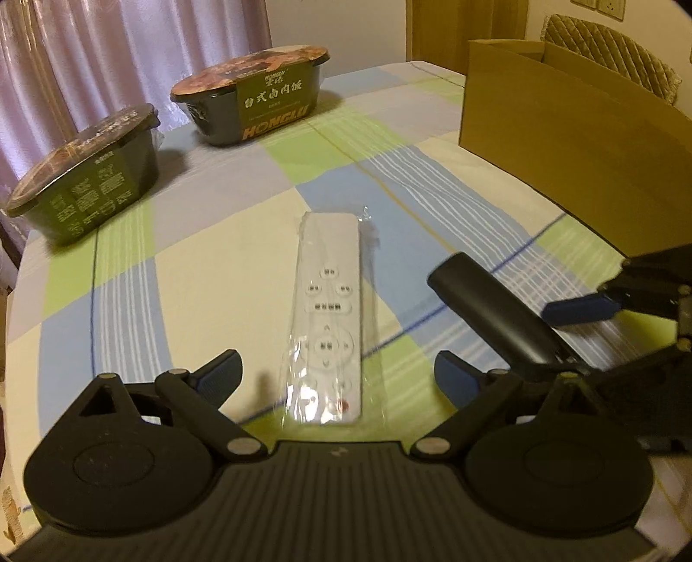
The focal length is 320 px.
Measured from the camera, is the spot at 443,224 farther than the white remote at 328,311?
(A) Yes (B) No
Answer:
A
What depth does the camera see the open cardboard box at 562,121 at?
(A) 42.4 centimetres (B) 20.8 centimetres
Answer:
B
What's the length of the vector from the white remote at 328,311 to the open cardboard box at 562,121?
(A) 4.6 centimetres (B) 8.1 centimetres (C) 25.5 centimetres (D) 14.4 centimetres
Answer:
C
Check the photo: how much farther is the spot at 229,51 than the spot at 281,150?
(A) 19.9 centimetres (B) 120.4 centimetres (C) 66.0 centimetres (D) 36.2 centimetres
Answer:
C
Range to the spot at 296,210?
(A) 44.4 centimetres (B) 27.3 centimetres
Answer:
B
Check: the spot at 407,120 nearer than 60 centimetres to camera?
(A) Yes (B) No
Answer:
A
